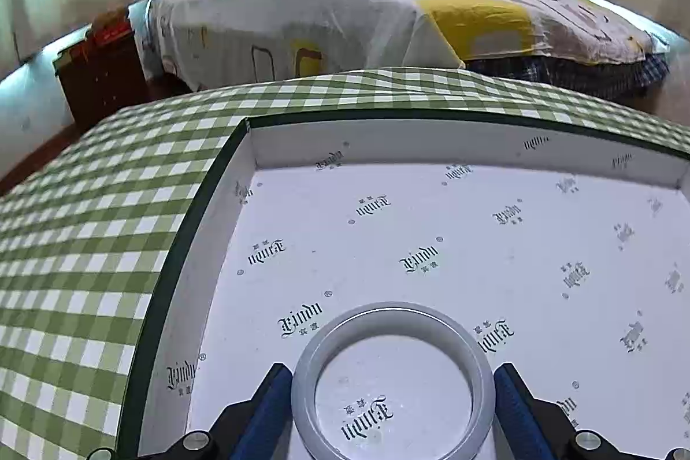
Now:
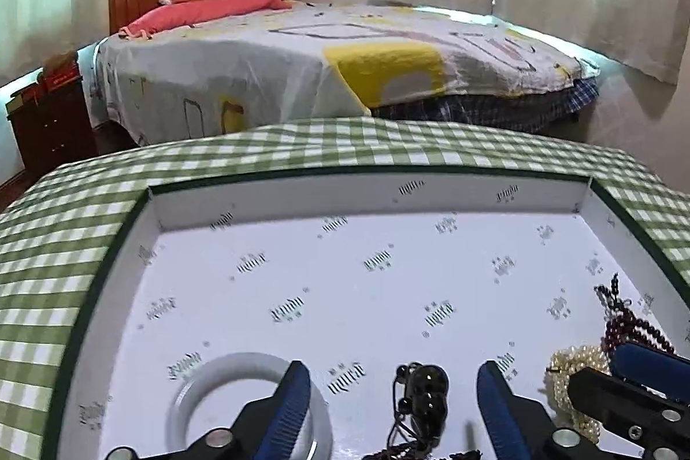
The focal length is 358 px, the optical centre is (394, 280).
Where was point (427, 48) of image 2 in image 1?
[516, 7]
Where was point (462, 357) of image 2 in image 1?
[602, 322]
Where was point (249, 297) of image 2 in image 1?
[374, 243]
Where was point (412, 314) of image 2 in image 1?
[550, 274]
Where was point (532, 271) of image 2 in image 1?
[649, 242]
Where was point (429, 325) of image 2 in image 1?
[567, 286]
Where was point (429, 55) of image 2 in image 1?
[519, 14]
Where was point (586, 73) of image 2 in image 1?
[657, 48]
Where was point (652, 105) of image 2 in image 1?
out of view
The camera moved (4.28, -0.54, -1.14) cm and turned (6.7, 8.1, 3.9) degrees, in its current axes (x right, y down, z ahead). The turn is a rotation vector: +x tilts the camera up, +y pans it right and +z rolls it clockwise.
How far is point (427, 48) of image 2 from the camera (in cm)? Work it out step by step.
Match in image 1: (516, 7)
Lens distortion: too large to triangulate
Depth ≈ 45.8 cm
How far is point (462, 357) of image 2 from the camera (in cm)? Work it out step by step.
Match in image 1: (602, 322)
Lens distortion: too large to triangulate
Depth ≈ 16.4 cm
